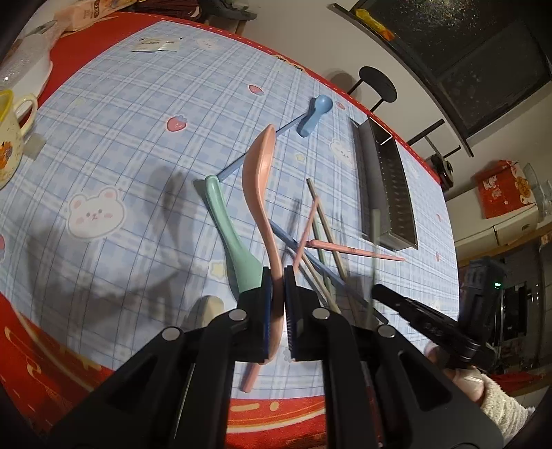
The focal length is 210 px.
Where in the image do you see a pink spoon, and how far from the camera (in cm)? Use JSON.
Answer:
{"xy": [258, 180], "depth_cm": 11.3}

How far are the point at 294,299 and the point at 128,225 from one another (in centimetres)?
16.3

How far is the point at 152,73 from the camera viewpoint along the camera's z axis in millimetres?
222

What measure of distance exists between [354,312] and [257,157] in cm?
22.8

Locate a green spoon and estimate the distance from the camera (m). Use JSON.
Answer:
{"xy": [229, 231], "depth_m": 0.201}

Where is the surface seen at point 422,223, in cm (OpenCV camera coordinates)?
(35.6, 0.5, 43.0)

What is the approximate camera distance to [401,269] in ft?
1.07

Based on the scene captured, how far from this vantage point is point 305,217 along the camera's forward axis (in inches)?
10.20

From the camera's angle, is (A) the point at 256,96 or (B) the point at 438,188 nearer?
(A) the point at 256,96

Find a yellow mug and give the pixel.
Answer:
(9,138)

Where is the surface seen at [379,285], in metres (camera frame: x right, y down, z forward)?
(0.122, 0.075, 0.223)

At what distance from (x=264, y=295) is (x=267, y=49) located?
547 mm

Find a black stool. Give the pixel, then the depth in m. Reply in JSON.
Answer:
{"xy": [376, 81], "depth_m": 0.843}

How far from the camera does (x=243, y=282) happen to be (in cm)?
18.2

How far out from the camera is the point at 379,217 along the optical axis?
301 mm

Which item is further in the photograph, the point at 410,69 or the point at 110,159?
the point at 410,69

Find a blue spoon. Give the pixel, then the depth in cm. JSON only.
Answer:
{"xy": [314, 114], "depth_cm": 32.4}

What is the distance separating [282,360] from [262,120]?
1.006 ft

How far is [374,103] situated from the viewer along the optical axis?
3.692 feet

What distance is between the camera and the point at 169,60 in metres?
0.24

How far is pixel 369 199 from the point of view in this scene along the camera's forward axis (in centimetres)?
33.7

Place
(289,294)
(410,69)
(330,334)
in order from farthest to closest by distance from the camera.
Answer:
(410,69)
(289,294)
(330,334)
